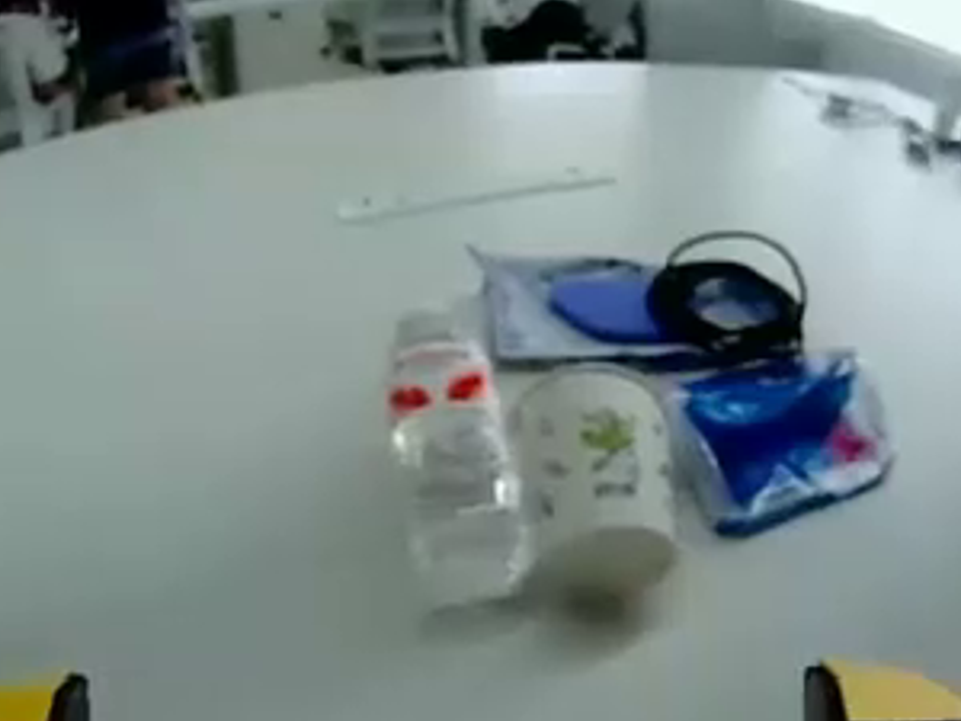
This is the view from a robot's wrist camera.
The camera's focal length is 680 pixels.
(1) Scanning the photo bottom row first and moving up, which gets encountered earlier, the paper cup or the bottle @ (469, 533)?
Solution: The bottle.
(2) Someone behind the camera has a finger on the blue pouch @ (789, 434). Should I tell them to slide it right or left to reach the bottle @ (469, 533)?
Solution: Left.
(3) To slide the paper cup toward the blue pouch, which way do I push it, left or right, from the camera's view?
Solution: Right.
